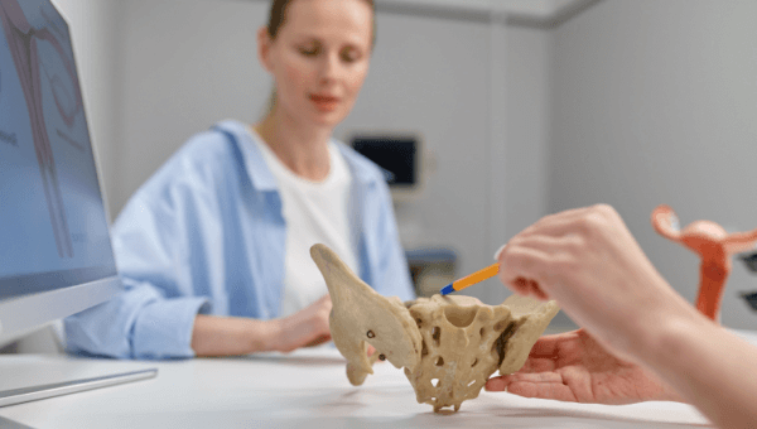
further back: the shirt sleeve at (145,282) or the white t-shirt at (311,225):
white t-shirt
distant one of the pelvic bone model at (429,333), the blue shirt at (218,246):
blue shirt
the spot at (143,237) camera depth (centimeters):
89
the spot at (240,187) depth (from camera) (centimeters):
105
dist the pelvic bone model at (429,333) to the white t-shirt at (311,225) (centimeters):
56
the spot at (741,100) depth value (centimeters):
105
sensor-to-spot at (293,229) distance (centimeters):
108
